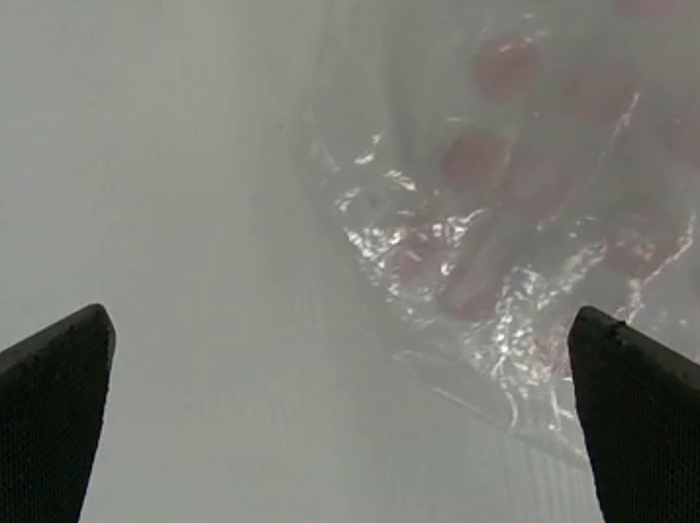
Given 20 centimeters, is point [546, 118] nearer the camera than that?
=> no
whether point [83, 410] is farther from the viewer than point [299, 161]
=> no
Depth estimate for point [275, 93], please.
=> about 35.1 centimeters
Identify the one closer to the camera: point [653, 279] or point [599, 377].
=> point [599, 377]
What depth does the camera see point [238, 38] at?
=> about 35.7 centimeters
